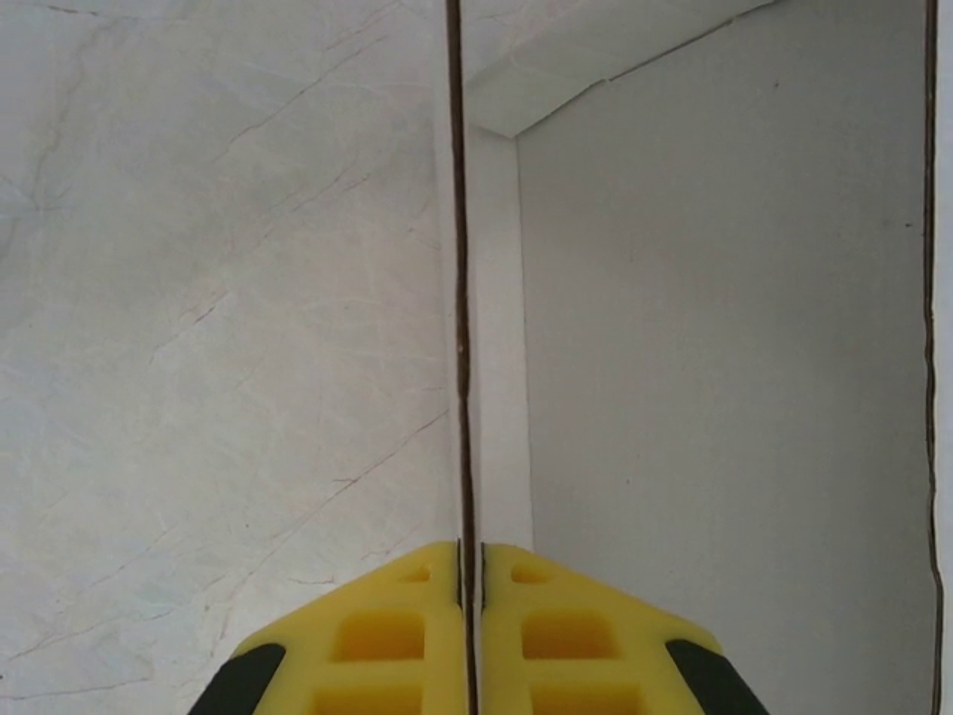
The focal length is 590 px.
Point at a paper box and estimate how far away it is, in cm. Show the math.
Position in the image: (715, 388)
Edges: (481, 362), (923, 354)
Size in the image = sqrt((923 - 481)^2 + (362 - 354)^2) = 442 px
Real size ≈ 14.8 cm
Depth = focal length * real size / size in the image = 590 * 14.8 / 442 = 19.8 cm
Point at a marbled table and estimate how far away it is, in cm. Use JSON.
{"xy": [224, 298], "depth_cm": 20.8}
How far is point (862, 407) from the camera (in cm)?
19.7
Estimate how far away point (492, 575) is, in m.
0.078
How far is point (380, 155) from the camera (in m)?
0.201
